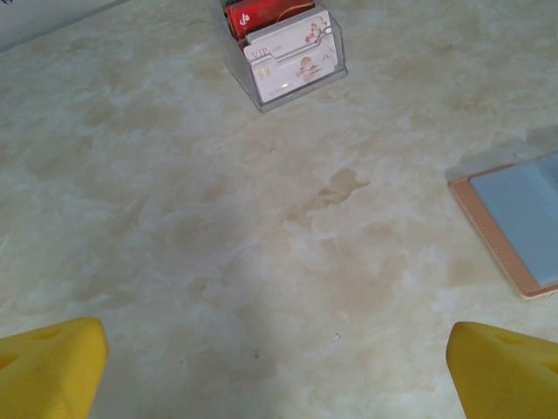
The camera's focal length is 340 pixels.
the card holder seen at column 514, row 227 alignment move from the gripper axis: right by 18 centimetres / down by 5 centimetres
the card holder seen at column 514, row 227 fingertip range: 25 centimetres
